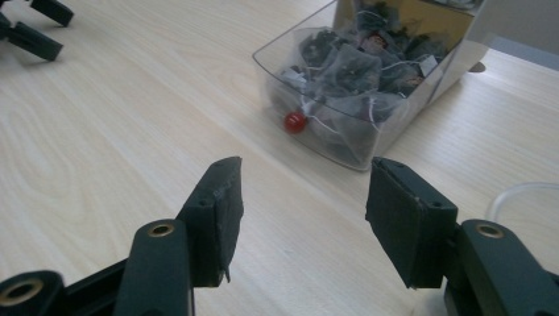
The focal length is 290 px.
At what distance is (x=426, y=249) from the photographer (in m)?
0.072

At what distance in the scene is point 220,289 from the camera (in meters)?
0.165

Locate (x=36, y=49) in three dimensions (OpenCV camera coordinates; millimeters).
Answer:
(-259, -116, 304)

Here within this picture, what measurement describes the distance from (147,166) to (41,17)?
335 mm

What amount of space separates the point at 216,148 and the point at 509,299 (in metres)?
0.217

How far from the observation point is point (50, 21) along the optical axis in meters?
0.383

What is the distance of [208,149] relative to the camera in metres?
0.241

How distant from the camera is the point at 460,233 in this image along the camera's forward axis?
0.067m

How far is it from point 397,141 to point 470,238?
0.705ft

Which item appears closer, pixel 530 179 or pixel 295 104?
pixel 295 104

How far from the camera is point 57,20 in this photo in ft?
1.221

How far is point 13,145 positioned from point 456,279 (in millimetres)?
306

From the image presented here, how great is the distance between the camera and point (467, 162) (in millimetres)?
252

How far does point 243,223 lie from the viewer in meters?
0.195

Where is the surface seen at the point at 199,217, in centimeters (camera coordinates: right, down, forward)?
(-2.0, 1.5, 7.1)

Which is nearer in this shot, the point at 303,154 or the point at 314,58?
the point at 303,154

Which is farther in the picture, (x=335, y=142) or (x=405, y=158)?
(x=405, y=158)

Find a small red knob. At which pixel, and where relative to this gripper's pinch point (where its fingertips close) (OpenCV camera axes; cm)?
[295,121], offset (0.4, -3.4, 10.6)
